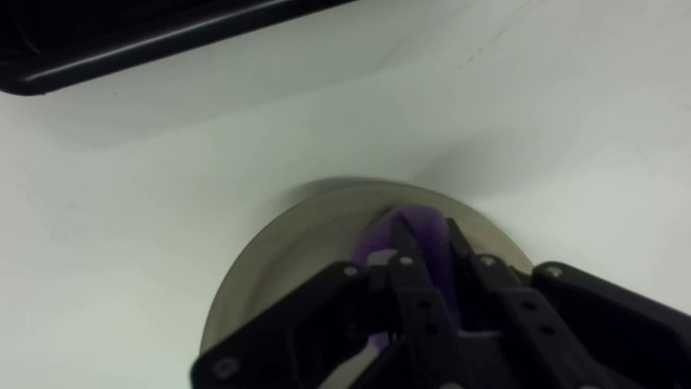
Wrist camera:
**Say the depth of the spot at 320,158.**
That's 8.1 in.

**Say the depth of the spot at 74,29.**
That's 7.6 in.

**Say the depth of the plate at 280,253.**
That's 8.2 in.

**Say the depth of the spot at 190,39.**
That's 6.8 in.

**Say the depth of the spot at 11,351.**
That's 9.9 in.

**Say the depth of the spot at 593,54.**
That's 7.3 in.

